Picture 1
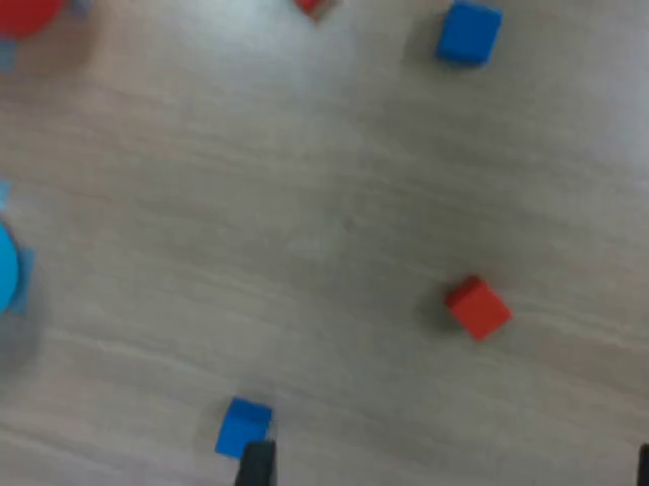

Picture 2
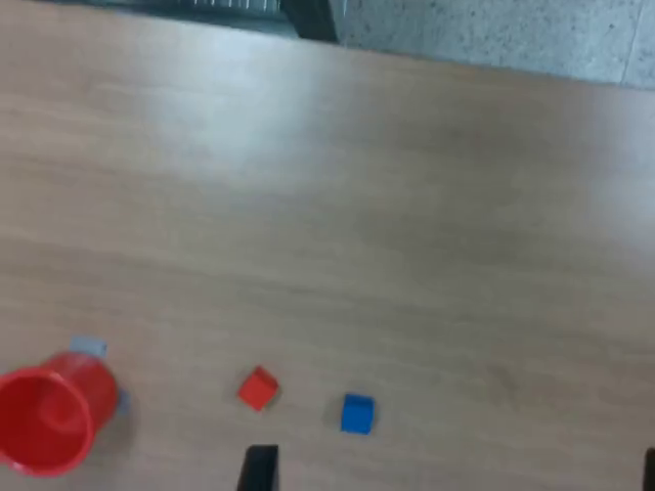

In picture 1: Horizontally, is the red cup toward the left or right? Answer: Left
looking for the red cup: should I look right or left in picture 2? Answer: Left
